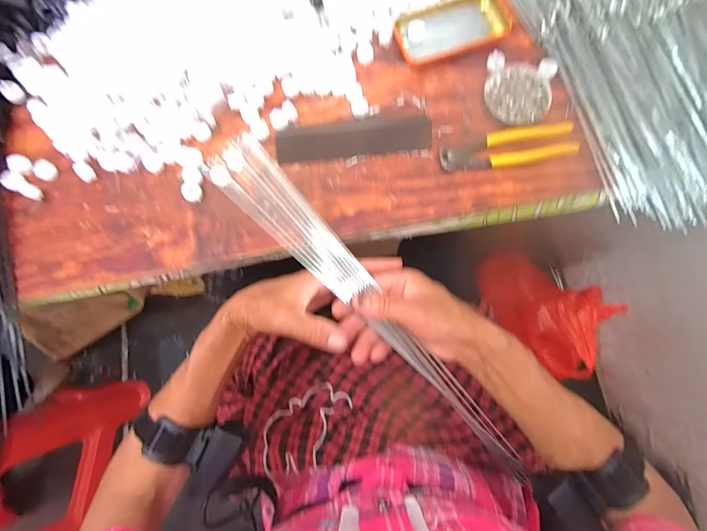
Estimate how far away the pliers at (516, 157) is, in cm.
44.5
